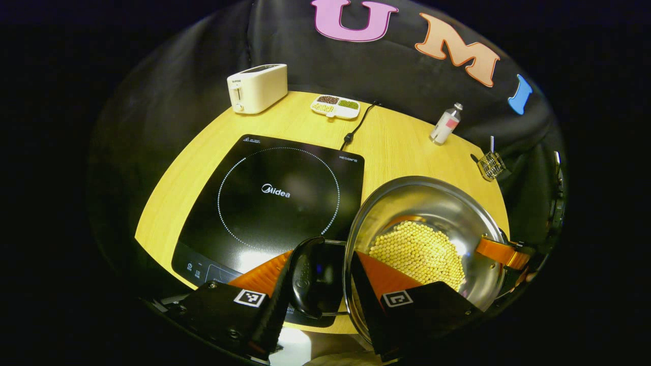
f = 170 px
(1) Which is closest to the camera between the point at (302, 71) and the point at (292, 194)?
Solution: The point at (292, 194)
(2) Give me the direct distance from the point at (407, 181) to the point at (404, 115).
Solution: 54.0 centimetres
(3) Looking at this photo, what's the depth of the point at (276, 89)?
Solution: 43.7 centimetres
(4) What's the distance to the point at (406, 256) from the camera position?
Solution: 17.3 centimetres
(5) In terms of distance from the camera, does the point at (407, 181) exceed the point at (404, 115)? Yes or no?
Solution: No
